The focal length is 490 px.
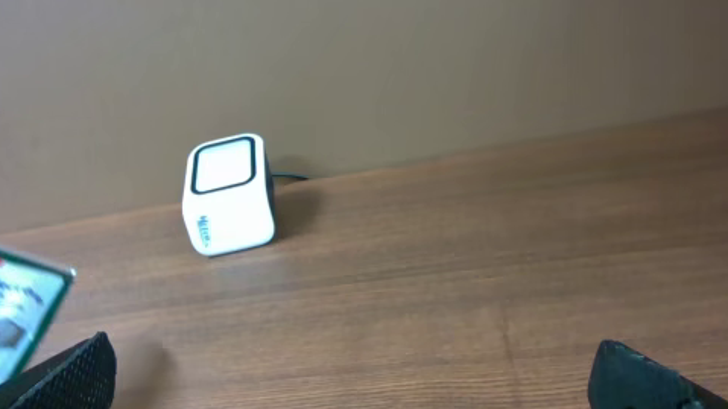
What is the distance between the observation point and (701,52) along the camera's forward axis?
22.18 inches

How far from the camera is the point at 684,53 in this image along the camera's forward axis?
22.23 inches

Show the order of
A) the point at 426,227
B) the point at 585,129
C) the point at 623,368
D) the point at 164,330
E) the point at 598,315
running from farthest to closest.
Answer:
the point at 585,129, the point at 426,227, the point at 164,330, the point at 598,315, the point at 623,368

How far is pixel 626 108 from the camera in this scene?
597mm

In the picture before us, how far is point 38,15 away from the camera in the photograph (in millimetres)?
552

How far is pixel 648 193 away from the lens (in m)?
0.46

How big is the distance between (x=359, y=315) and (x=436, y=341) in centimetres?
6.9

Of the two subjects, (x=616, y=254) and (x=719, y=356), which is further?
(x=616, y=254)

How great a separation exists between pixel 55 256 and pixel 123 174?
130 mm

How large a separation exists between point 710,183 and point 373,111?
1.163 feet

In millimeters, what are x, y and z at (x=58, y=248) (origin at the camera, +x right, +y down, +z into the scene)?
(-386, 56, 613)

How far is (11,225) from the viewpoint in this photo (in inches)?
27.15

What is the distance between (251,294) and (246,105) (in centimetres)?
25.9

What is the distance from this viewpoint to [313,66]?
0.58 meters

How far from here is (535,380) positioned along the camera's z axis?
1.010 feet

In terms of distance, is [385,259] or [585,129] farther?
[585,129]

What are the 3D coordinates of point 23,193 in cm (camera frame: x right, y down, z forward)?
(-47.1, -1.5, 66.5)

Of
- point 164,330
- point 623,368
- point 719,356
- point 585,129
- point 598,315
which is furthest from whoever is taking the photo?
point 585,129

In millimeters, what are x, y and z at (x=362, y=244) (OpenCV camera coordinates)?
(-2, 38, 486)

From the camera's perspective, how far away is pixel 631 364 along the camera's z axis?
84 millimetres

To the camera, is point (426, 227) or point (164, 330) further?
point (426, 227)

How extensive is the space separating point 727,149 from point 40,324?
62.6 cm

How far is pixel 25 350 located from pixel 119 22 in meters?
0.40
